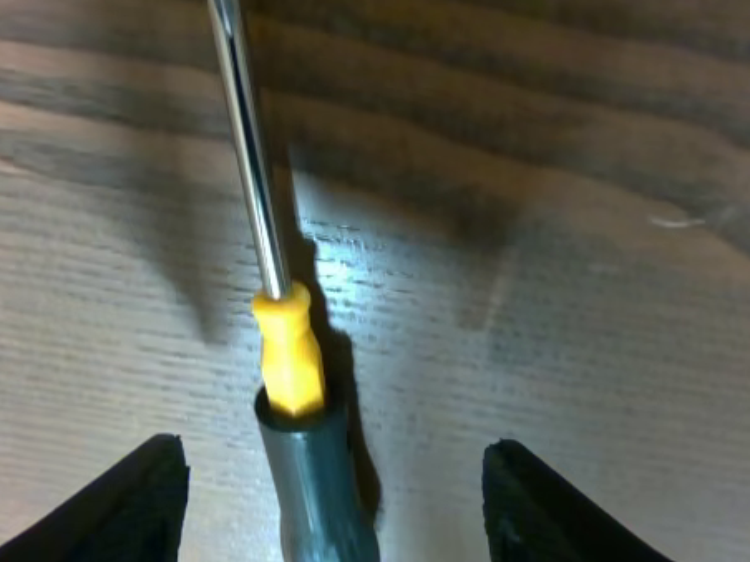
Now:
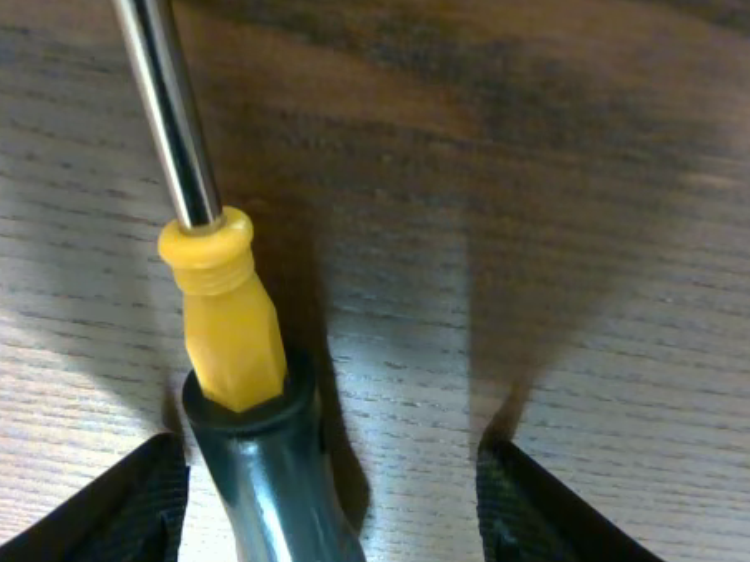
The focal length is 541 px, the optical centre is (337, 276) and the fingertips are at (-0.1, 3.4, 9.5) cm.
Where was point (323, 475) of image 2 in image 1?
[349, 469]
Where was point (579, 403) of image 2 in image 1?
[537, 420]
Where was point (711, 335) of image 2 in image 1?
[622, 370]
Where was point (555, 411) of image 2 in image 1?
[519, 425]
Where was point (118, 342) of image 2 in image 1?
[204, 370]
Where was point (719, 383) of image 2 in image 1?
[635, 405]
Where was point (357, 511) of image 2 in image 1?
[372, 502]
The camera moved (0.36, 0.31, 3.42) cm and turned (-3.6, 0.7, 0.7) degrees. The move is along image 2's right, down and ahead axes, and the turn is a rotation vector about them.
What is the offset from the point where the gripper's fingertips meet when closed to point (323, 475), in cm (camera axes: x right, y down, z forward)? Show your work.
In image 1: (349, 469)
Lens distortion: small
With the camera's turn undone = (349, 469) rotated by (3.6, -0.7, -0.7) degrees = (344, 431)
Parallax in y = 431 - 475 = -44 px
Pixels from centre = 431 - 276 = 155 px
Depth = (focal length · move down - pixels from centre · move ahead) / parallax = (541 · 0.31 - 155 · 3.42) / (-44) = (167.71 - 530.1) / (-44) = -362.39 / (-44) = 8.2 cm
Right of the camera = (x - centre x) · depth / focal length = (323 - 337) · 8.2 / 541 = -0.2 cm
Down from the camera = (y - centre y) · depth / focal length = (475 - 276) · 8.2 / 541 = 3.0 cm
Offset = (right, down, depth) - fingertips = (-0.2, 3.0, 8.2) - (-0.1, 3.4, 9.5) = (-0.1, -0.4, -1.3) cm
Would closing now pinch that exact spot? yes
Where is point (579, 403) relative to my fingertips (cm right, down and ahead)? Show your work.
In image 1: (537, 420)
Lens distortion: small
With the camera's turn undone = (537, 420) rotated by (3.6, -0.7, -0.7) degrees = (528, 381)
Parallax in x = 528 - 579 = -51 px
Pixels from centre = 528 - 337 = 191 px
Depth = (focal length · move right - pixels from centre · move ahead) / parallax = (541 · 0.36 - 191 · 3.42) / (-51) = (194.76 - 653.22) / (-51) = -458.46 / (-51) = 9.0 cm
Right of the camera = (x - centre x) · depth / focal length = (579 - 337) · 9.0 / 541 = 4.0 cm
Down from the camera = (y - centre y) · depth / focal length = (403 - 276) · 9.0 / 541 = 2.1 cm
Offset = (right, down, depth) - fingertips = (4.0, 2.1, 9.0) - (-0.1, 3.4, 9.5) = (4.1, -1.3, -0.5) cm
Would closing now pinch that exact spot? maybe
